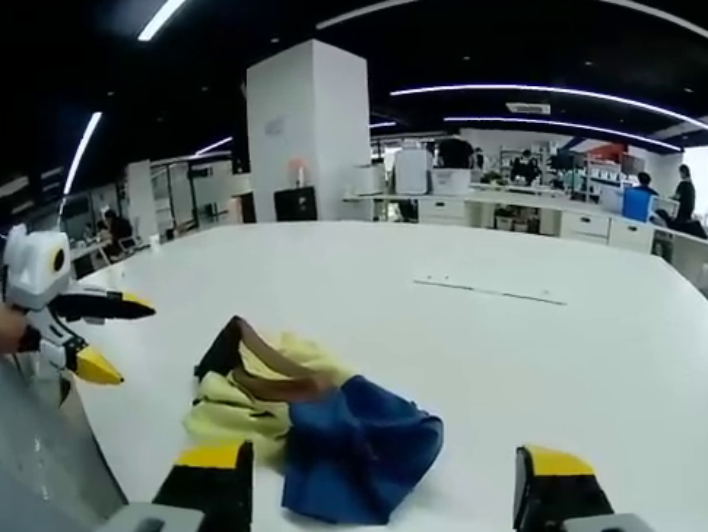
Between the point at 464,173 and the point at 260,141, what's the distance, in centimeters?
Roughly 220.5 cm.
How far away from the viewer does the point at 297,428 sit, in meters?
It's about 0.199 m away.
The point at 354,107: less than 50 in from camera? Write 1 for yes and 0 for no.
0
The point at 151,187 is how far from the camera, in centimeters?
About 525.5 cm from the camera.
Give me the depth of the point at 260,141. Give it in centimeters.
316.3 cm from the camera.
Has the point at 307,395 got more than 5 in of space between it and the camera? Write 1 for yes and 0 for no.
1
